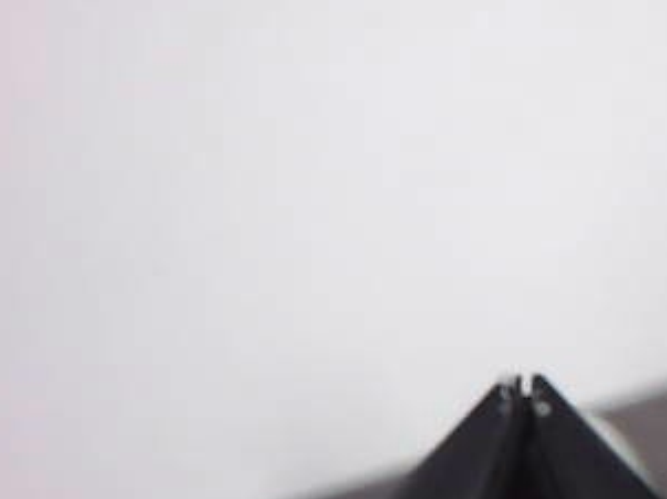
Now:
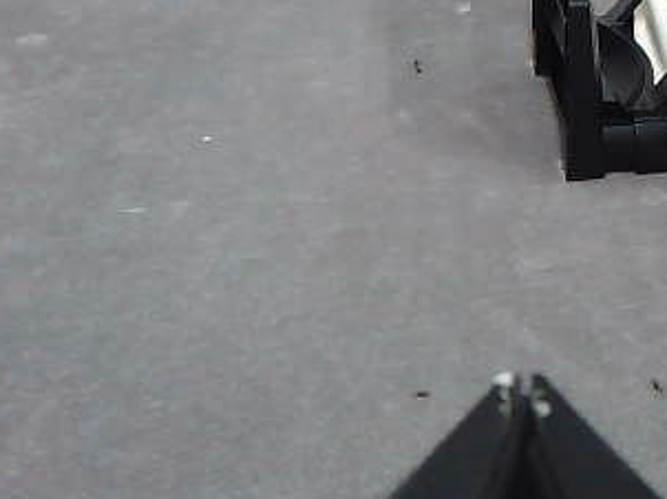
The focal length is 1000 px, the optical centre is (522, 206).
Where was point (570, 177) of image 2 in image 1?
out of view
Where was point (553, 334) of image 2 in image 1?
out of view
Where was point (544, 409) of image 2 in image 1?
on the gripper
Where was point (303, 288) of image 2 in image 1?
out of view
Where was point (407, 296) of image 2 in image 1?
out of view
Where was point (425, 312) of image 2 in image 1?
out of view
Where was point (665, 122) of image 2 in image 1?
out of view
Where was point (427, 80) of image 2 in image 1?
out of view
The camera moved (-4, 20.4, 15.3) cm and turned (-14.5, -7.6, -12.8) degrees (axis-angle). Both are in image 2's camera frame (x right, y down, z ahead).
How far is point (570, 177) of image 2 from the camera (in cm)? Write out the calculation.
Match in image 1: out of view, so can't triangulate
Depth ≈ 41.3 cm
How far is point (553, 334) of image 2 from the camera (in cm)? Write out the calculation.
Match in image 1: out of view, so can't triangulate
Depth ≈ 32.9 cm
